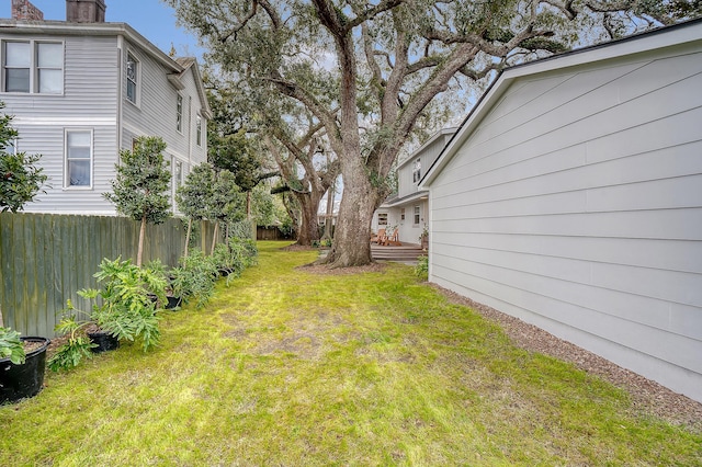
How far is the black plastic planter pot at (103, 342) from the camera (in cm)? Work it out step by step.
Opposite edges: (91, 342), (119, 343)
Actual size ≈ 33.5 cm
Size in the image = √((119 − 91)² + (343 − 342)²) = 28 px
Focal length ≈ 330 px
Distance = focal length × actual size / size in the image = 330 × 33.5 / 28 = 394.8 cm
